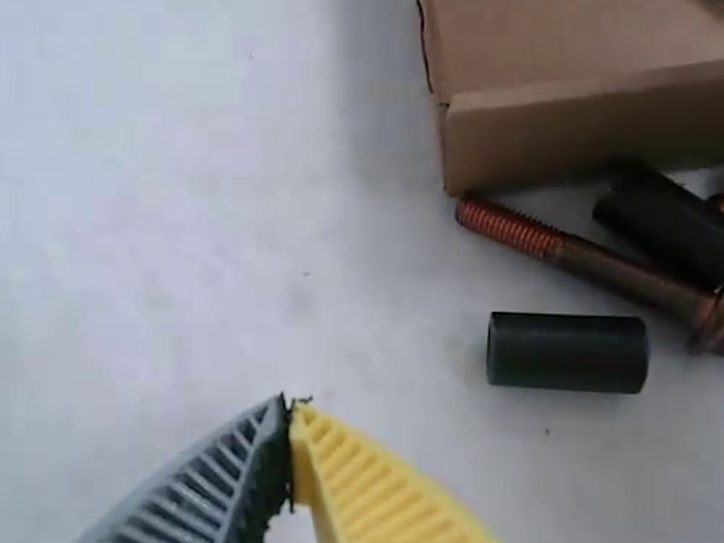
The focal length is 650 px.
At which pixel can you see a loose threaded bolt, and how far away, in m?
[582, 262], 0.169 m

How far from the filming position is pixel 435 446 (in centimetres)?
16.1

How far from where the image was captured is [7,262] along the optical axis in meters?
0.205

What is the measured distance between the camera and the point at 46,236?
20.6 cm

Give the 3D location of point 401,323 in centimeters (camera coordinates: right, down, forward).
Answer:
(1.1, 1.4, 17.5)

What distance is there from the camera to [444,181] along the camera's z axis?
0.186m

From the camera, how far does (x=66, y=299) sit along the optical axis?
196 mm

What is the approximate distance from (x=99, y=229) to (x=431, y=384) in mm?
116

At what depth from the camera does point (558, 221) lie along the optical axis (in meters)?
0.181

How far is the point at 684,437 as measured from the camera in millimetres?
154

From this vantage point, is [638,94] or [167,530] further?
[638,94]

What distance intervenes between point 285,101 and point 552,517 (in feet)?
0.474

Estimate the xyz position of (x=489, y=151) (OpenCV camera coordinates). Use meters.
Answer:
(0.032, -0.030, 0.167)

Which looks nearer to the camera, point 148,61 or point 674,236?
point 674,236

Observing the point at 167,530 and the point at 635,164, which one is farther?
the point at 635,164

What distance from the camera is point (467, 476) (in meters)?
0.157

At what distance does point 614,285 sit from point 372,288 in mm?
62

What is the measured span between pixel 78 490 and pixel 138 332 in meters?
0.046

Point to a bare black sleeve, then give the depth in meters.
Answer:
(568, 352), 0.154 meters
